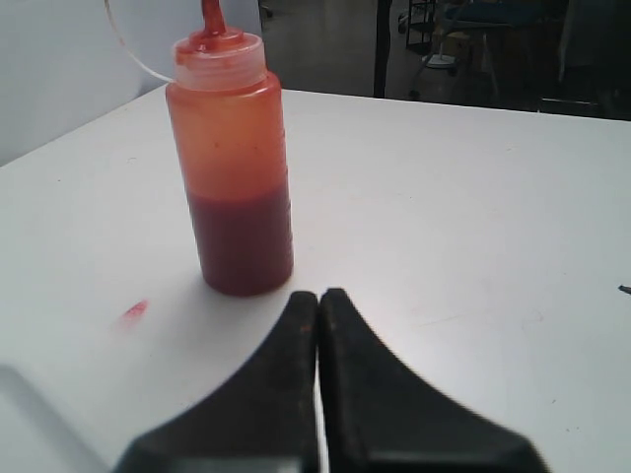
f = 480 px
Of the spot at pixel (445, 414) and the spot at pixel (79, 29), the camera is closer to the spot at pixel (445, 414).
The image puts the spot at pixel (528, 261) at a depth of 37.3 cm.
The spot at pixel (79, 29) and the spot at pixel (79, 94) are 7.8 cm apart.
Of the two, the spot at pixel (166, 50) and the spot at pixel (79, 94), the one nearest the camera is the spot at pixel (79, 94).
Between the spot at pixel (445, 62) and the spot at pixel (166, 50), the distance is 257.8 cm.
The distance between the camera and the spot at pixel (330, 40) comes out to 341.3 cm.
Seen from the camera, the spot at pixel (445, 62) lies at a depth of 301.2 cm.
